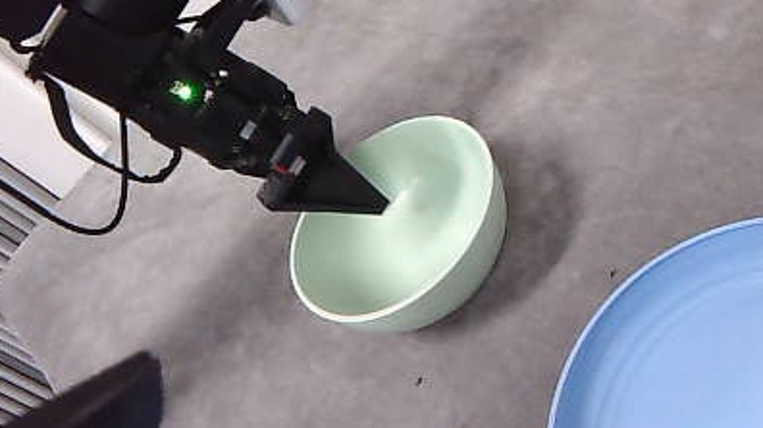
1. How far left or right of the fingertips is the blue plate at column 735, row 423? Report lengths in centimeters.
right by 11 cm
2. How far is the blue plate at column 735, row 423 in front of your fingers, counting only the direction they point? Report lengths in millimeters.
approximately 203 mm
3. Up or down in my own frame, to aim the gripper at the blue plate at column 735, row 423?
down
